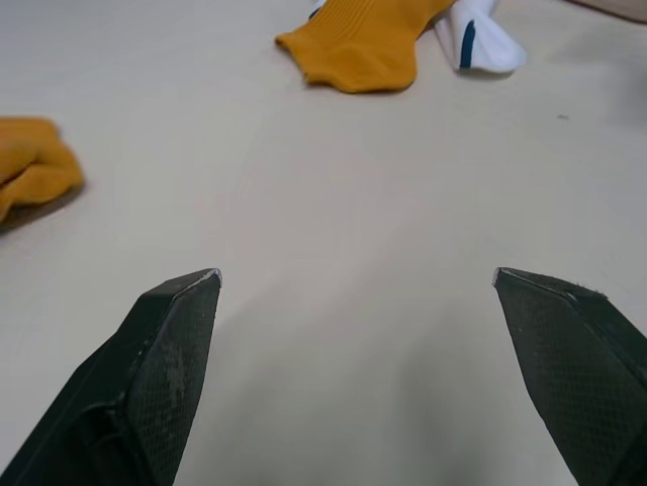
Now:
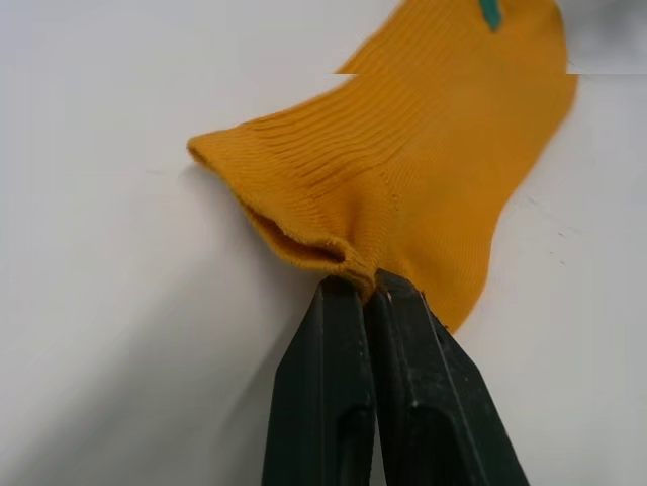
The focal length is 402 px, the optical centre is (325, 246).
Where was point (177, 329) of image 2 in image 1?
[324, 338]
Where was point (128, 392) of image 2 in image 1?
[291, 374]
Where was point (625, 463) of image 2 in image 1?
out of view
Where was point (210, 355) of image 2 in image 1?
[346, 359]
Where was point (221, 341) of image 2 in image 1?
[354, 351]
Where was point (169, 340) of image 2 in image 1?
[318, 345]
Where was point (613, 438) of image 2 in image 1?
out of view
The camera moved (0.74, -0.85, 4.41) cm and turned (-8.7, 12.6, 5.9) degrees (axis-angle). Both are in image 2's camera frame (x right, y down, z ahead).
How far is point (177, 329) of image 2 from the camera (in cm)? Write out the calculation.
Match in image 1: (324, 338)
Lens distortion: small
Corrected for the turn = (324, 338) rotated by (8.7, -12.6, -5.9) degrees = (242, 281)
Parallax in x = 242 − 177 = 65 px
Pixels from centre = 242 − 325 = -83 px
Depth = (focal length × move right − pixels from centre × move ahead) / parallax = (402 × 0.74 − (-83) × 4.41) / 65 = (297.48 − (-366.03)) / 65 = 663.51 / 65 = 10.2 cm
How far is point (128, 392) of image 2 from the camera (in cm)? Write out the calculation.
Match in image 1: (291, 374)
Lens distortion: small
Corrected for the turn = (291, 374) rotated by (8.7, -12.6, -5.9) degrees = (212, 320)
Parallax in x = 212 − 128 = 84 px
Pixels from centre = 212 − 325 = -113 px
Depth = (focal length × move right − pixels from centre × move ahead) / parallax = (402 × 0.74 − (-113) × 4.41) / 84 = (297.48 − (-498.33)) / 84 = 795.81 / 84 = 9.5 cm
